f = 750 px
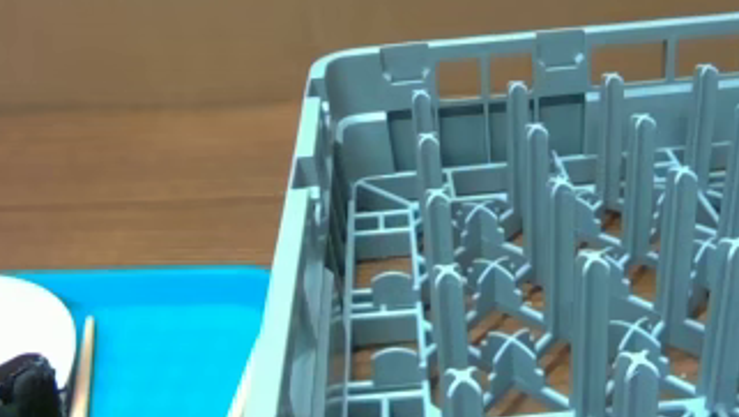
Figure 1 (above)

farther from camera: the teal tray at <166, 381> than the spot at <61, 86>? no
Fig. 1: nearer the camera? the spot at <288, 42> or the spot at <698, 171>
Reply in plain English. Looks like the spot at <698, 171>.
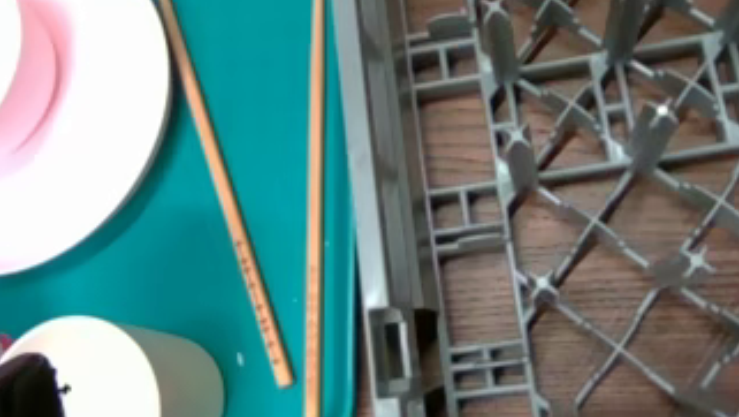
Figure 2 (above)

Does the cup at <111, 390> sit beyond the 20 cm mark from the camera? yes
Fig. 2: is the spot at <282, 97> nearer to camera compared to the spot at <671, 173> no
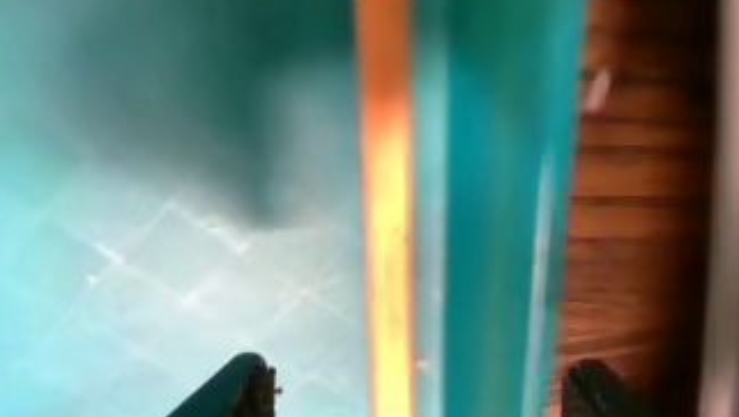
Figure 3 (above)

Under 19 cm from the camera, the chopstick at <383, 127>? yes
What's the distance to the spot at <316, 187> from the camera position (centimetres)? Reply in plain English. Around 11.4 cm.
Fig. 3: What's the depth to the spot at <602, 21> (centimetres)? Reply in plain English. About 10.5 cm from the camera.
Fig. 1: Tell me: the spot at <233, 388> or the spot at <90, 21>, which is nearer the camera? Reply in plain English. It looks like the spot at <233, 388> is nearer.
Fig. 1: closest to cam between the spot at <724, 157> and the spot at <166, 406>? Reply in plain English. the spot at <166, 406>
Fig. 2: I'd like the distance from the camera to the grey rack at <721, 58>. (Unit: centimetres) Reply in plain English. The grey rack at <721, 58> sits about 33.3 cm away.
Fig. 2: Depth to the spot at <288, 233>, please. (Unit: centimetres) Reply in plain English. About 37.7 cm from the camera.
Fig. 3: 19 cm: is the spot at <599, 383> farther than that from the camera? no
